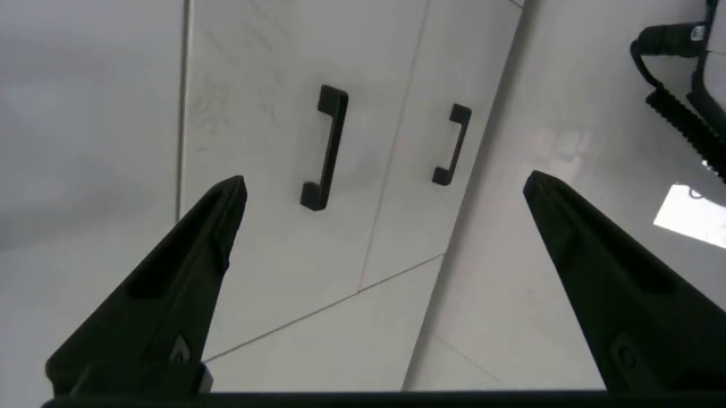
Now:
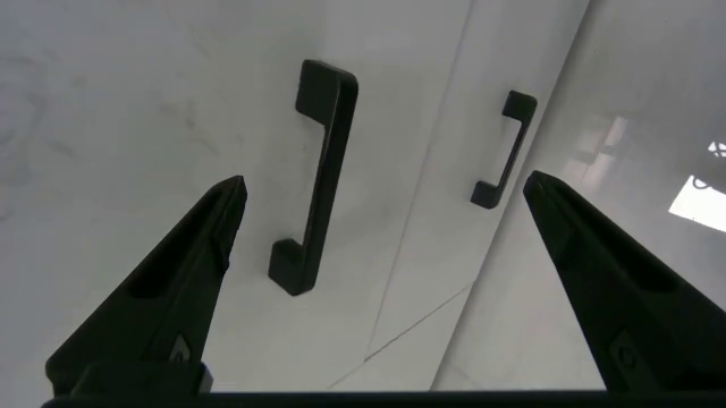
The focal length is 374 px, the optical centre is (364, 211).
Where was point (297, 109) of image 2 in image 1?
[318, 109]
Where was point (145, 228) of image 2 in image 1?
[247, 163]
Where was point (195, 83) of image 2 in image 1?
[273, 95]
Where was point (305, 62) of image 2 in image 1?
[323, 86]
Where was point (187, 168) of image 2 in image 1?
[267, 135]
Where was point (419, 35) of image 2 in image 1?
[384, 71]
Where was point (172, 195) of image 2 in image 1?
[259, 148]
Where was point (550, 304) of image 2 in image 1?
[510, 276]
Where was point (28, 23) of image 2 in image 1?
[220, 71]
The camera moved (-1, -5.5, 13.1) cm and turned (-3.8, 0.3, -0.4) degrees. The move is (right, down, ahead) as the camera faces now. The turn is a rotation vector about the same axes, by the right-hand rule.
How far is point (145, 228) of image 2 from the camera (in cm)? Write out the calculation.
Match in image 1: (247, 163)
Lens distortion: small
With the camera's turn undone = (247, 163) rotated by (3.8, -0.3, 0.4) degrees = (244, 137)
Shift in x = 244 - 145 = 99 px
Pixels from centre = 244 - 364 = -120 px
Depth = (focal length * move right - pixels from centre * move ahead) / shift = (374 * (-1) - (-120) * 13.1) / 99 = (-374 - (-1572)) / 99 = 1198 / 99 = 12.1 cm
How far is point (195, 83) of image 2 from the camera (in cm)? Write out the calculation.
Match in image 1: (273, 95)
Lens distortion: small
With the camera's turn undone = (273, 95) rotated by (3.8, -0.3, 0.4) degrees = (270, 66)
Shift in x = 270 - 195 = 75 px
Pixels from centre = 270 - 364 = -94 px
Depth = (focal length * move right - pixels from centre * move ahead) / shift = (374 * (-1) - (-94) * 13.1) / 75 = (-374 - (-1231.4)) / 75 = 857.4 / 75 = 11.4 cm
